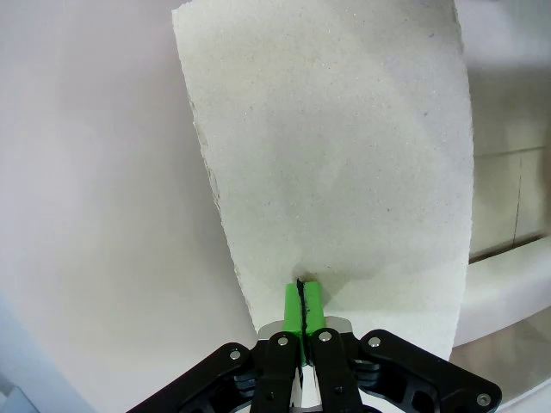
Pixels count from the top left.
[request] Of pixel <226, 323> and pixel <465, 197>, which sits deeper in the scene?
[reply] It's pixel <226, 323>.
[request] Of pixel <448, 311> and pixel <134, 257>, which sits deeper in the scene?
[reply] It's pixel <134, 257>.
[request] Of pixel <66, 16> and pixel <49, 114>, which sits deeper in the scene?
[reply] It's pixel <49, 114>.
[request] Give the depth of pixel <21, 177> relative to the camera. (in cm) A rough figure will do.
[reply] 23 cm from the camera.
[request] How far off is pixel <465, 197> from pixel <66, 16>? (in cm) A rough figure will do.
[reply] About 30 cm apart.
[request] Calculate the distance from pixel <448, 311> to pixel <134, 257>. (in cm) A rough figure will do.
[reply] Close to 24 cm.
